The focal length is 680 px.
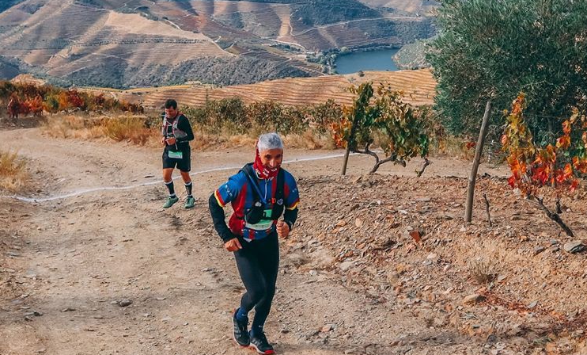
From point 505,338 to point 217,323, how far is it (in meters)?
2.87

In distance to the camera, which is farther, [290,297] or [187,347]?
[290,297]

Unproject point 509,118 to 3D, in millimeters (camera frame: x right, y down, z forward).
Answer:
(2948, -806, 9259)

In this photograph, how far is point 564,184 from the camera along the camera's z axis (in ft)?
39.4

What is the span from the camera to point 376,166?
1410cm

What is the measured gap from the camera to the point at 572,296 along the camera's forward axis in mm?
6978

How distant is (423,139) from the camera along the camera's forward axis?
45.7ft

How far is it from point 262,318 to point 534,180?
4714mm

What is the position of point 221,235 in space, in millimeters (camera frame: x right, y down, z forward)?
(-631, 511, 6073)

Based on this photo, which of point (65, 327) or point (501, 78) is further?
point (501, 78)

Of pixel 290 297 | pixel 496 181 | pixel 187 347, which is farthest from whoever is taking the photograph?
pixel 496 181

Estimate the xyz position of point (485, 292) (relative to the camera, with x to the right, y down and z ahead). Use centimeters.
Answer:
(208, 124, 744)

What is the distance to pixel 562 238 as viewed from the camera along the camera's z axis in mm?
8397

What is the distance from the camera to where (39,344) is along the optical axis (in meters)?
6.74

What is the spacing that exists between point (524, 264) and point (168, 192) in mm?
7440

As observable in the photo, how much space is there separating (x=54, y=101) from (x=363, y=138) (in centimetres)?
1969

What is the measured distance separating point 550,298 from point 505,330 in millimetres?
897

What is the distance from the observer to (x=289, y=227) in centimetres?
610

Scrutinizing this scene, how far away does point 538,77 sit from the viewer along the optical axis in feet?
46.5

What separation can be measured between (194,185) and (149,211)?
1.93m

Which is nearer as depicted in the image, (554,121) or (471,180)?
(471,180)

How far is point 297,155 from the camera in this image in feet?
59.9

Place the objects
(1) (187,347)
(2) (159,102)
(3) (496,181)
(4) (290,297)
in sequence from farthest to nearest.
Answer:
(2) (159,102) → (3) (496,181) → (4) (290,297) → (1) (187,347)
